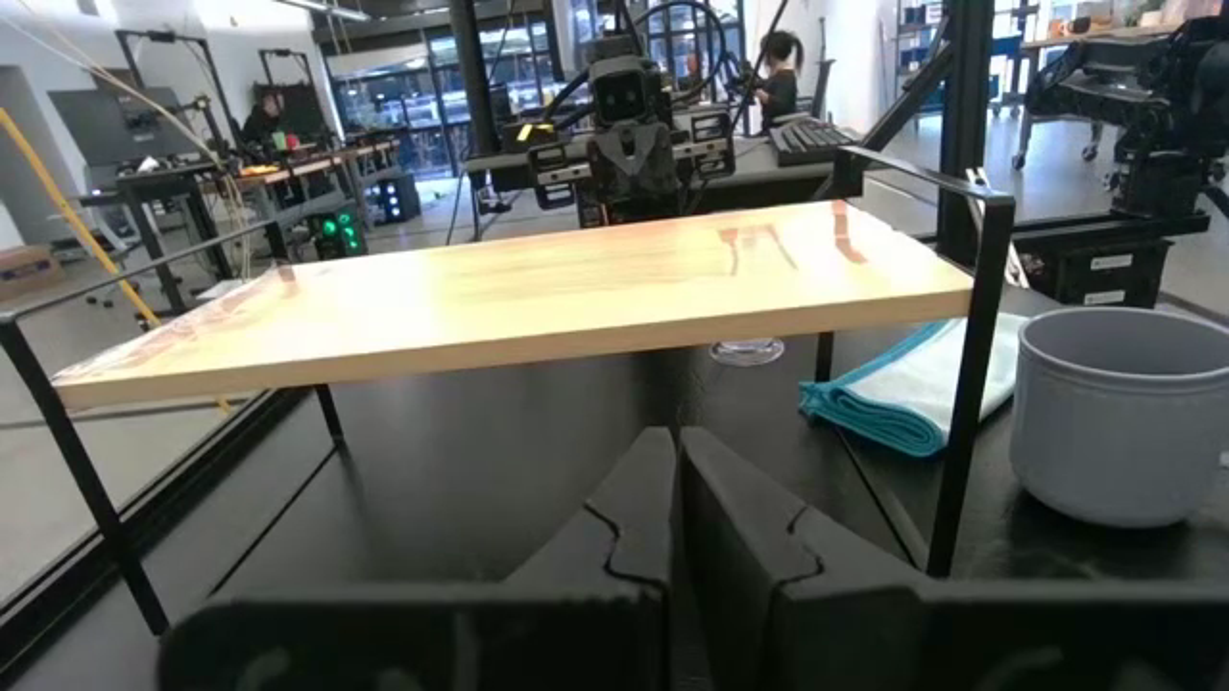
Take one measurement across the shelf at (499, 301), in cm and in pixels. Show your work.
Physical span ≈ 39.8 cm
Edges: (129, 341), (935, 255)
Span in the image = √((935 - 129)² + (341 - 255)²) = 811 px
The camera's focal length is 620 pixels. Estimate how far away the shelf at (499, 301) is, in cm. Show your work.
Distance = focal length × physical span / span in the image = 620 × 39.8 / 811 = 30.4 cm
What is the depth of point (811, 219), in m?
0.36
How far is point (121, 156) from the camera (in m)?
3.78
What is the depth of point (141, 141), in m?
3.82
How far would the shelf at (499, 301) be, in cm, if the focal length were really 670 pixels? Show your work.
Distance = focal length × physical span / span in the image = 670 × 39.8 / 811 = 32.9 cm
